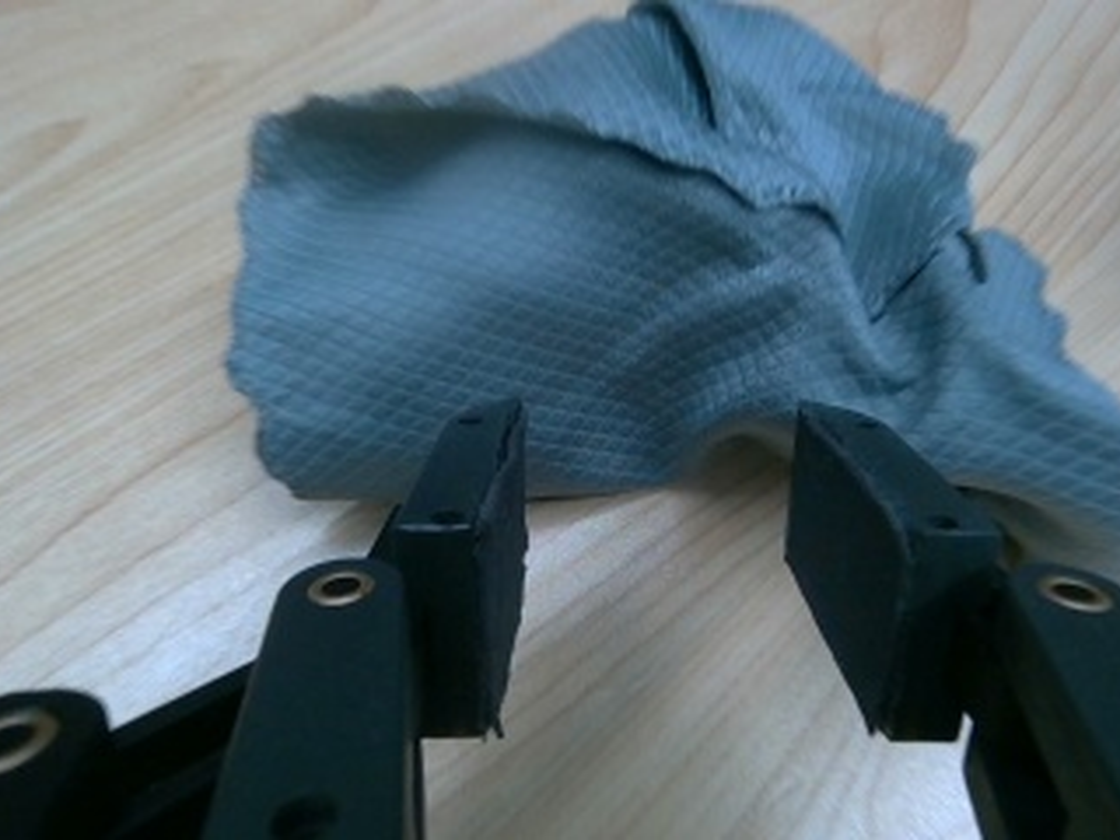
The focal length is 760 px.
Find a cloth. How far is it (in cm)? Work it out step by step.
Location: (631, 278)
Edge pixels: (244, 222), (1045, 302)
Size in the image = √((1045 - 244)² + (302 - 222)²) = 805 px
Physical size ≈ 13.7 cm
Depth = focal length × physical size / size in the image = 760 × 13.7 / 805 = 12.9 cm
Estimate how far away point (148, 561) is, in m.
0.131
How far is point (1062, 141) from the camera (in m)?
0.193
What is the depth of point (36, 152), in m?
0.176
